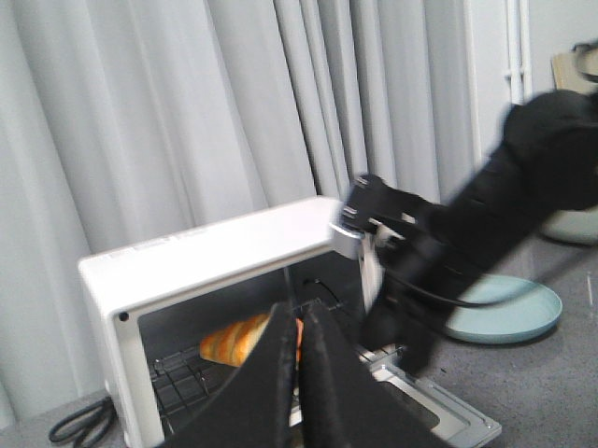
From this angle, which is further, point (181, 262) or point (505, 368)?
point (505, 368)

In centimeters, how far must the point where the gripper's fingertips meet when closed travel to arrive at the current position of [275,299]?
55.0

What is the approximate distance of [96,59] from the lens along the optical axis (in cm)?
62.8

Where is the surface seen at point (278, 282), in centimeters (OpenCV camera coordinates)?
(-3.0, 11.0, 65.9)

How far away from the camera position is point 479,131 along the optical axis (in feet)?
3.45

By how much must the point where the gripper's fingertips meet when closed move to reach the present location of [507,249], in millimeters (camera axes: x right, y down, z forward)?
(137, -4, 188)

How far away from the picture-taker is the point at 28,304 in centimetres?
61.6

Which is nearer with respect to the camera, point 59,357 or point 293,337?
point 293,337

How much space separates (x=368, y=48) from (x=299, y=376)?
2.826 ft

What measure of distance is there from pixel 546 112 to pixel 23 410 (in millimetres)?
708

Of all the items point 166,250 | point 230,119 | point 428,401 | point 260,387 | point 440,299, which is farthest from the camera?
point 230,119

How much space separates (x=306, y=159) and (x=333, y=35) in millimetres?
233

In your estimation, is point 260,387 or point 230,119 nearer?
point 260,387

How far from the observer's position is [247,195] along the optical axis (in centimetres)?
74.2

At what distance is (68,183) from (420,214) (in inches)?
20.02

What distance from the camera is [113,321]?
39.2cm

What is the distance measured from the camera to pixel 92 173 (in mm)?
663

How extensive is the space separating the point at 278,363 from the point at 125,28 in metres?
0.68

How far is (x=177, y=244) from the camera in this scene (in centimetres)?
56.1

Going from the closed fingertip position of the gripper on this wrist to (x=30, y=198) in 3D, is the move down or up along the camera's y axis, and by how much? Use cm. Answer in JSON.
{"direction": "up", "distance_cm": 4.2}

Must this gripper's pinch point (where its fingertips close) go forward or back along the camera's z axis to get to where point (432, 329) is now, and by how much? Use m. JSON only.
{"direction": "forward", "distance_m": 0.206}

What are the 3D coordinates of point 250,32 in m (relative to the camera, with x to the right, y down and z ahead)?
(-0.081, -0.288, 0.768)

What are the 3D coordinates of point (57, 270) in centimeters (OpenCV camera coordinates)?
(-32.3, 8.6, 62.0)

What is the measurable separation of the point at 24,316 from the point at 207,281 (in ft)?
1.14

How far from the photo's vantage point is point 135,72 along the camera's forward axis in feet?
2.19

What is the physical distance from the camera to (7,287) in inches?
23.74

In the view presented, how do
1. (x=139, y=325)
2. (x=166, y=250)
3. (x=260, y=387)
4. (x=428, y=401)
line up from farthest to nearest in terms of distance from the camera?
(x=166, y=250) > (x=428, y=401) > (x=139, y=325) > (x=260, y=387)
